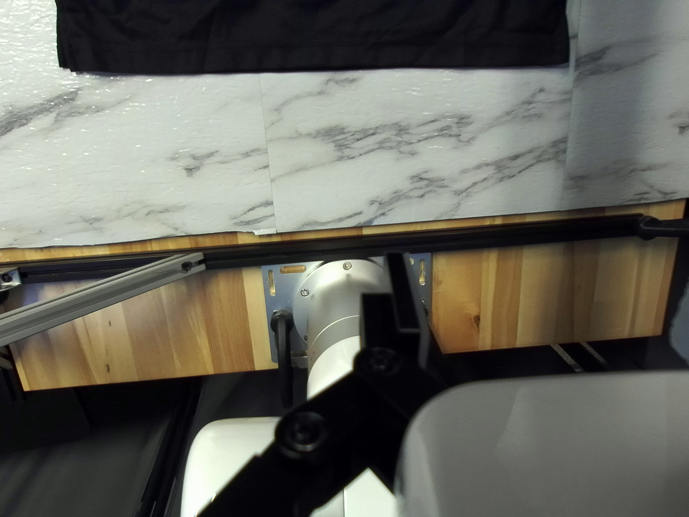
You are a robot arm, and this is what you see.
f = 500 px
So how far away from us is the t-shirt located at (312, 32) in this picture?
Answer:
~46.9 cm
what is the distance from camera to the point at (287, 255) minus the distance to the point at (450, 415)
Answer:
~46.0 cm
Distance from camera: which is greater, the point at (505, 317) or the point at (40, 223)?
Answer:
the point at (505, 317)
